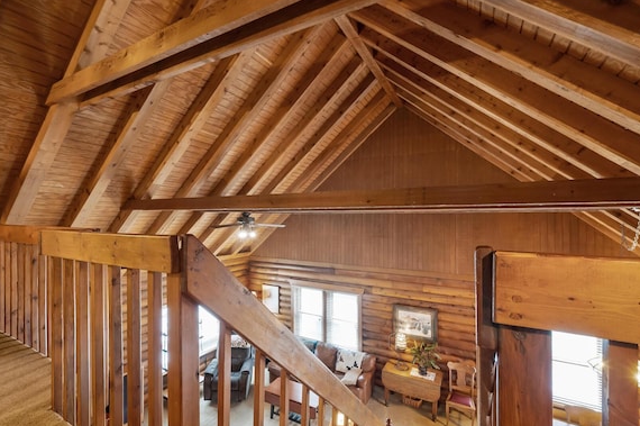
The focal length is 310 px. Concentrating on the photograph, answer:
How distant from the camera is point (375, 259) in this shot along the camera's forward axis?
7037 mm

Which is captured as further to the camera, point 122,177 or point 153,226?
point 153,226

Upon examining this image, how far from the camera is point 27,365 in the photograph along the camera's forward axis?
215cm

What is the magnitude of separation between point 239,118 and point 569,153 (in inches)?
143

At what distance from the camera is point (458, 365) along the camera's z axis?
6.01 meters

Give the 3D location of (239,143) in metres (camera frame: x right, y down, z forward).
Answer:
(-1.24, -1.07, 4.81)

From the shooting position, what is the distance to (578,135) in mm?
2241

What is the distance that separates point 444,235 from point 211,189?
15.1 ft

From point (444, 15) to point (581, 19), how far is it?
3.14 feet

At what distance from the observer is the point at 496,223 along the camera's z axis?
5925mm

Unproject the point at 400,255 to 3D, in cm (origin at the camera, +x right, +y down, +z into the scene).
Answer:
(174, 94, 679)

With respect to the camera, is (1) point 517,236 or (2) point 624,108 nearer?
(2) point 624,108

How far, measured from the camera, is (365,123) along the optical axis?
20.3 ft

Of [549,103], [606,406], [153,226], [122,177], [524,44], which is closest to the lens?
[606,406]

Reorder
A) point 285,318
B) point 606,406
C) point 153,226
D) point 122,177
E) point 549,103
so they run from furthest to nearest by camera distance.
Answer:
point 285,318
point 153,226
point 122,177
point 549,103
point 606,406

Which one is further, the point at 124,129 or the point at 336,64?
the point at 336,64

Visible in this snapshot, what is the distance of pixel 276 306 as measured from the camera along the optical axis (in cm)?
832

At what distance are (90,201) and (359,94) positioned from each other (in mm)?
4169

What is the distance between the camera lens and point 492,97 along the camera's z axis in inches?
119

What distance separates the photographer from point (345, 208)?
3.78 metres

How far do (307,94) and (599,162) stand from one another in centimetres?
340

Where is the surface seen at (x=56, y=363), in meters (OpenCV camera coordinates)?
(-1.42, 0.81, 1.64)

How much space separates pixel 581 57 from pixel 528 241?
472 cm
